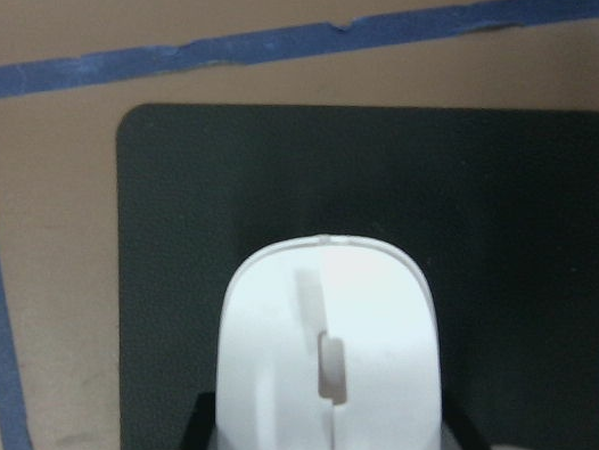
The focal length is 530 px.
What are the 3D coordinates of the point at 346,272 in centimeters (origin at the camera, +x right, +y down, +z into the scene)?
(1.2, 1.2, 13.4)

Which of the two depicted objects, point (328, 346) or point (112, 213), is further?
point (112, 213)

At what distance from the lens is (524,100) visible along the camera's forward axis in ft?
0.572

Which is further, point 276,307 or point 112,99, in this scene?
point 112,99

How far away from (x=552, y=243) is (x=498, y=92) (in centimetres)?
5.3

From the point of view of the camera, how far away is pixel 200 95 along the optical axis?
0.557 ft

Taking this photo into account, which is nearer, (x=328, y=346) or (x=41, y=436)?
(x=328, y=346)

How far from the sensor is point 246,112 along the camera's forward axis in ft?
0.559

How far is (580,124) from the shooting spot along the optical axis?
0.576 ft

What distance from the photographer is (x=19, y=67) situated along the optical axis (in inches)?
6.56

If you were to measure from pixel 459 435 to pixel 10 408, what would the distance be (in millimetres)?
143

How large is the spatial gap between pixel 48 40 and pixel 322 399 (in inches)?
5.46

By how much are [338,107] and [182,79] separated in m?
0.051

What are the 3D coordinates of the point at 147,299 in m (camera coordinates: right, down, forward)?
(-0.050, 0.025, 0.173)

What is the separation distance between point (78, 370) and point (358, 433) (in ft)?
0.320

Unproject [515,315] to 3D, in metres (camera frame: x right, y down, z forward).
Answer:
(0.073, 0.030, 0.179)

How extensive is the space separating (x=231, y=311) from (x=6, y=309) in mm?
89

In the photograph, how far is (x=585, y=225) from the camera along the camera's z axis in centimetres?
17.8

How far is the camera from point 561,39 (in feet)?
0.569

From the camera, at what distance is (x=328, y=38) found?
6.70 inches

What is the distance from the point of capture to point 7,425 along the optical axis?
174mm
